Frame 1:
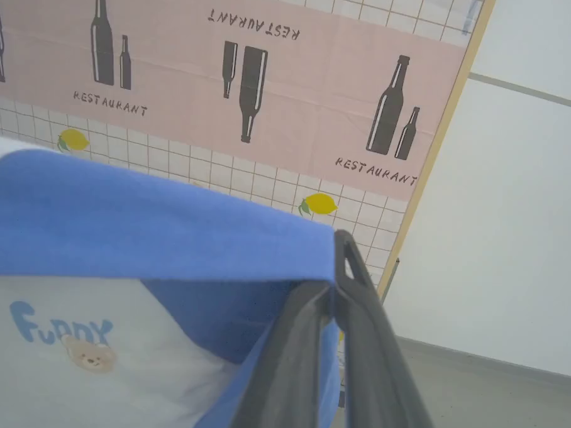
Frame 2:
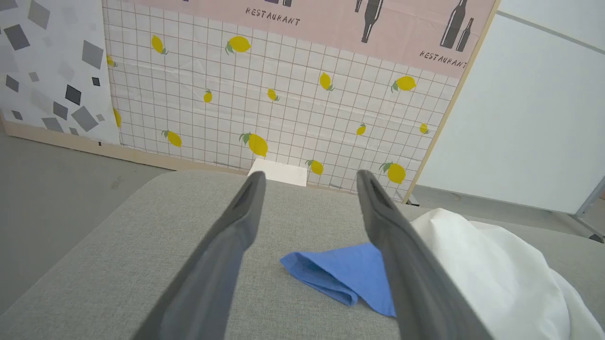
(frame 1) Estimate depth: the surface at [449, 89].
54.9 centimetres
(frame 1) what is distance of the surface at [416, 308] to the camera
95.6 centimetres
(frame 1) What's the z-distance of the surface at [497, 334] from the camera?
92.7 centimetres
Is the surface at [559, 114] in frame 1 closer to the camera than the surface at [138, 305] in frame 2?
No
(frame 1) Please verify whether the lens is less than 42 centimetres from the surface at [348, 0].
No
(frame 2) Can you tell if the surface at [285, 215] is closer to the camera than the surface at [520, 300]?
No
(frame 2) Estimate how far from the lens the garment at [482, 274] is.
26.0 centimetres
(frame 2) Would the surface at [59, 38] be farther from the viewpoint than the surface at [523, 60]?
No
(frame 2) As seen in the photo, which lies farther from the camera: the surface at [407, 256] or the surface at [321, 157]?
The surface at [321, 157]
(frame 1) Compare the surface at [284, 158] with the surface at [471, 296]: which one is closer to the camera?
The surface at [284, 158]
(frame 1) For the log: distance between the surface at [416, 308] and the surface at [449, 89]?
68.6 centimetres
